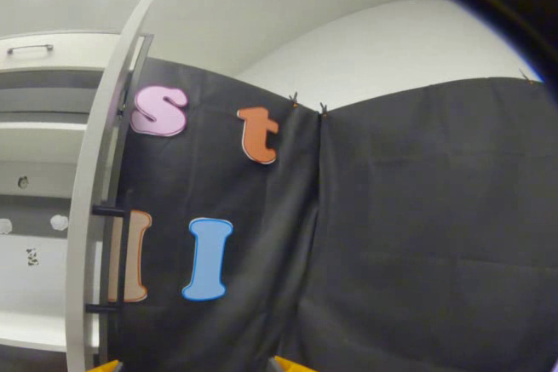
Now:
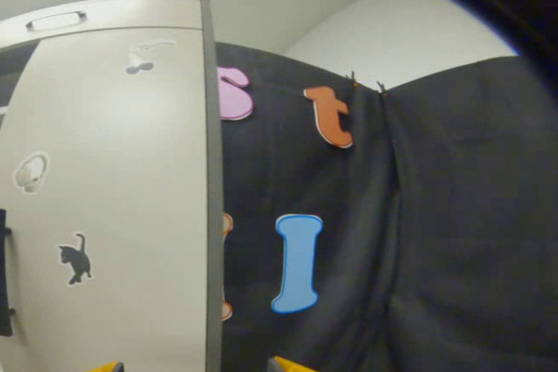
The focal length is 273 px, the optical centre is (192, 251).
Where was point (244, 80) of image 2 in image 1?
[183, 100]
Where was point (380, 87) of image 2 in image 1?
[322, 108]
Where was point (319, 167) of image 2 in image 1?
[239, 178]
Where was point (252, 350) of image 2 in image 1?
[167, 329]
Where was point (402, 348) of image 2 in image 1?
[309, 344]
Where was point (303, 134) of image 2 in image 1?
[228, 149]
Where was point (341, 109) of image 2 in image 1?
[271, 128]
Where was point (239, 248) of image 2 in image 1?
[156, 243]
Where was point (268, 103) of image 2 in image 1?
[201, 121]
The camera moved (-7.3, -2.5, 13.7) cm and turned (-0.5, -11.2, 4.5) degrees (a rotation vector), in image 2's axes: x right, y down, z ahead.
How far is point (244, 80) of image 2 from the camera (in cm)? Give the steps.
Match in image 1: (183, 100)
Lens distortion: too large to triangulate
Depth ≈ 66.7 cm
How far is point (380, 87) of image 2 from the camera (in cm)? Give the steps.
Match in image 1: (322, 108)
Lens distortion: too large to triangulate
Depth ≈ 75.5 cm
